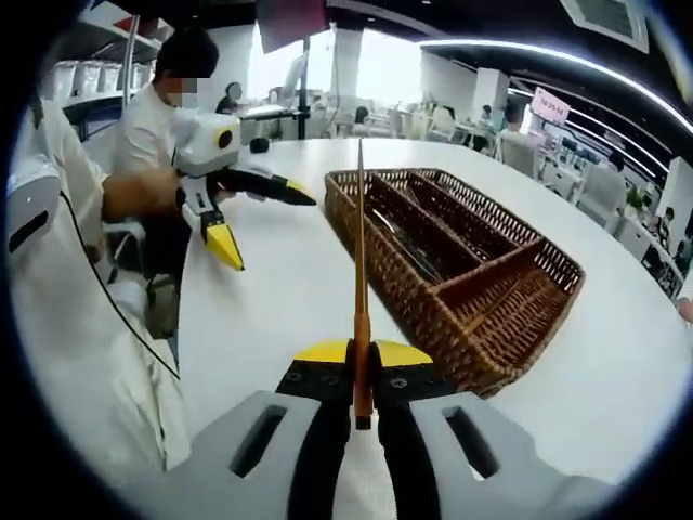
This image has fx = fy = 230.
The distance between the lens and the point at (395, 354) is 9.2 centimeters.
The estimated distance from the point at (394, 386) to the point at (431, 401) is 1.7 centimeters.
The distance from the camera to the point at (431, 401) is 5.6 centimeters.
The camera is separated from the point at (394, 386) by 7.0 centimeters.
